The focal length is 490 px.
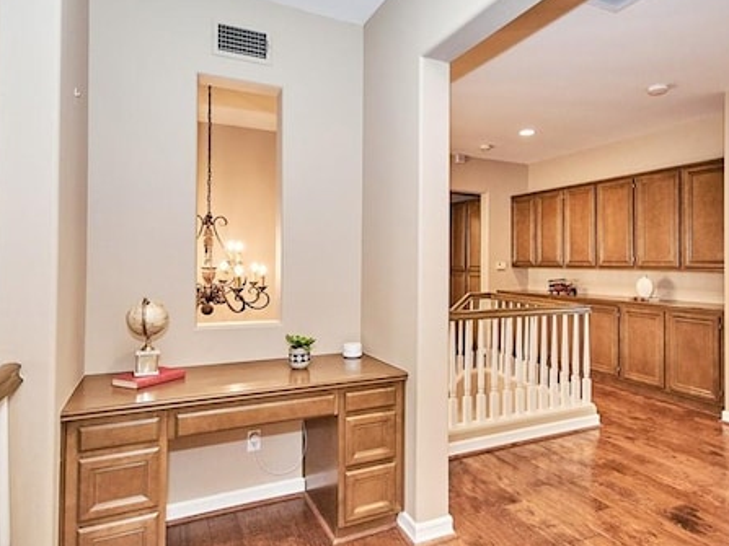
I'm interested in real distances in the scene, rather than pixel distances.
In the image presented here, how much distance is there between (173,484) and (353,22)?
2.77 m

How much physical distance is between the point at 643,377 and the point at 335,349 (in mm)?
3473

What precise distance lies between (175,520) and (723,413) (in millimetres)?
4132

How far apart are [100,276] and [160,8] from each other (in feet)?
4.55

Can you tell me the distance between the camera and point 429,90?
7.56ft

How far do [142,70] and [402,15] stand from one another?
4.41 feet

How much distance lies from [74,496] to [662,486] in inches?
118

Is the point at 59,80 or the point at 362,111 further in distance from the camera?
the point at 362,111

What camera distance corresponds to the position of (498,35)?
2964mm

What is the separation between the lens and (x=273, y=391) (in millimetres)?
2274

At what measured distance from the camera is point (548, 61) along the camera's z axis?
3282mm

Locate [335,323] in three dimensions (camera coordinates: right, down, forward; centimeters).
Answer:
(-16, 30, 297)

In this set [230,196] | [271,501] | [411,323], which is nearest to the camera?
[411,323]

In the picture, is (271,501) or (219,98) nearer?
(271,501)

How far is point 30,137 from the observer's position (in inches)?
69.5

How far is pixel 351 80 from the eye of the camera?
9.62ft

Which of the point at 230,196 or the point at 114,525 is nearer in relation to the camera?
the point at 114,525

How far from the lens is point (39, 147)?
1.78m

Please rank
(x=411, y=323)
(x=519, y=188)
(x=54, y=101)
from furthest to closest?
(x=519, y=188)
(x=411, y=323)
(x=54, y=101)

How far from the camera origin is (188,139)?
8.67 ft

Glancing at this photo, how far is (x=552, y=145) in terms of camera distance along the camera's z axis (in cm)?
572

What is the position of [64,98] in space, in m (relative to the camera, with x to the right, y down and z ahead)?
(-1.09, -0.64, 1.88)

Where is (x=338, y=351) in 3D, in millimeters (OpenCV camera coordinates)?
(-142, 462, 2981)
